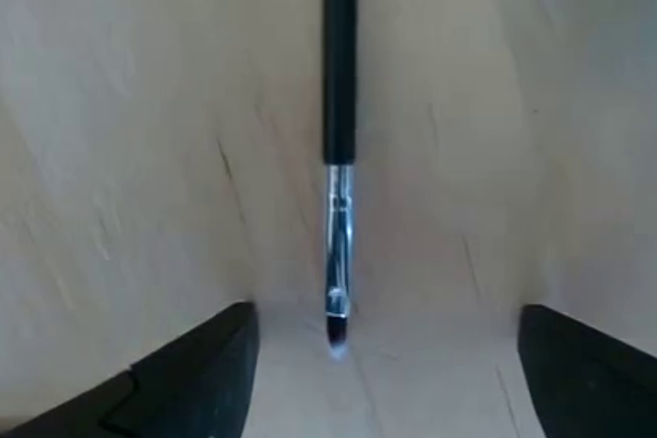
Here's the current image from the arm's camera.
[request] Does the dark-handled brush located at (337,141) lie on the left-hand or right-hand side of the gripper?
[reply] left
